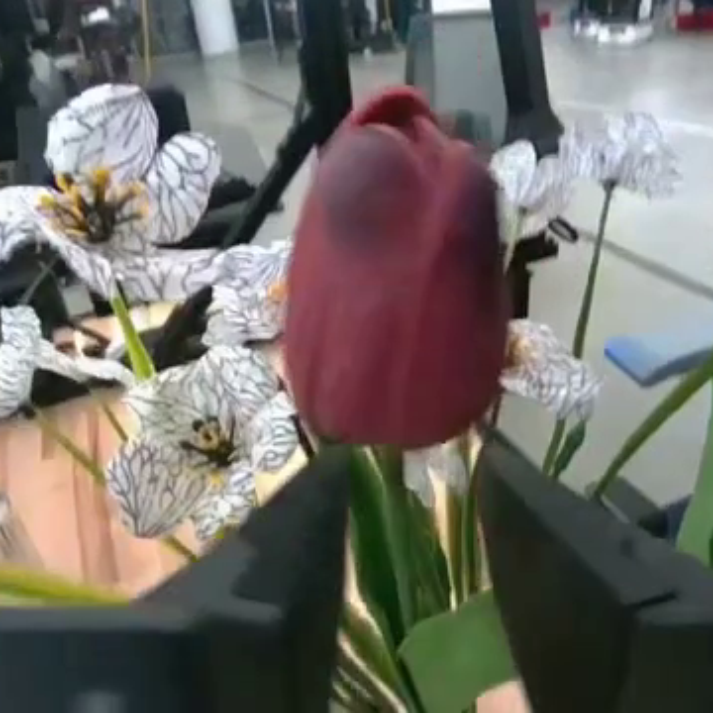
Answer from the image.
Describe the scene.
A dark red tulip stands upright in front of the camera, between two black gripper jaws. Around it are white flowers with dark vein-like lines, on green stems. Behind them is an indoor space with a grey floor and some blurry equipment.
What lateral offset separates the maroon tulip at (395, 278) from the gripper's fingertips? Report lengths in cm.
0.4 cm to the left
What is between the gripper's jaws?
A dark red tulip is between the jaws, with its bloom just above their tips.
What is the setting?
It is a large indoor space with a smooth grey floor.
